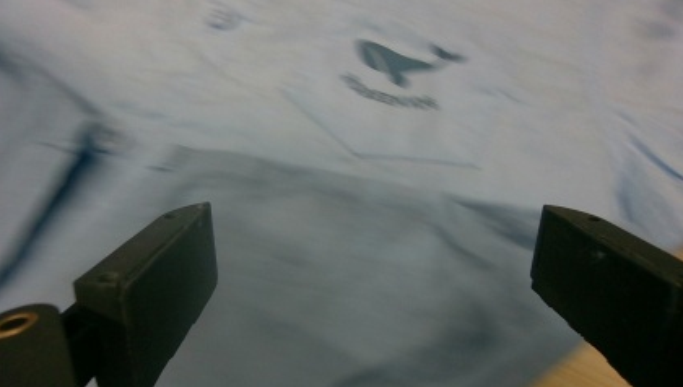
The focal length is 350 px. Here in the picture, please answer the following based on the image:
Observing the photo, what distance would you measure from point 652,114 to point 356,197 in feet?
0.456

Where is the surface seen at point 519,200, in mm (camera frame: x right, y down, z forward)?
(66, 3, 131)

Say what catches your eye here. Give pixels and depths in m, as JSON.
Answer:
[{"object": "shirt", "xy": [322, 200], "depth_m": 0.127}, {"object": "small dark whale-shaped logo", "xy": [395, 65], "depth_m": 0.159}]

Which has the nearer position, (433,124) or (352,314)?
(352,314)

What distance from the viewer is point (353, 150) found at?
13.8cm

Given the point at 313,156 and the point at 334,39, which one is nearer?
the point at 313,156

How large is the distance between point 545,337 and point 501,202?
47 millimetres

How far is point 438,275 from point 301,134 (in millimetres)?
73

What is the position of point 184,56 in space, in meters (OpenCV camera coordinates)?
(-0.069, -0.061, 0.155)

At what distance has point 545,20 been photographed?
181 millimetres

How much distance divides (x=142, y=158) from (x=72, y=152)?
2.7 centimetres

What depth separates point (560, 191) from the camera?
0.134 meters

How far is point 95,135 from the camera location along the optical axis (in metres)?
0.134

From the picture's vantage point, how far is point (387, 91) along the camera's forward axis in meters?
0.152

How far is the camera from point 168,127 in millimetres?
138

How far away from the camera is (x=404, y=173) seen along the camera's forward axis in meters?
0.134

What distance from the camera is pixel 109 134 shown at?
135 millimetres

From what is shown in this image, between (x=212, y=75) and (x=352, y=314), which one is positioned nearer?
(x=352, y=314)
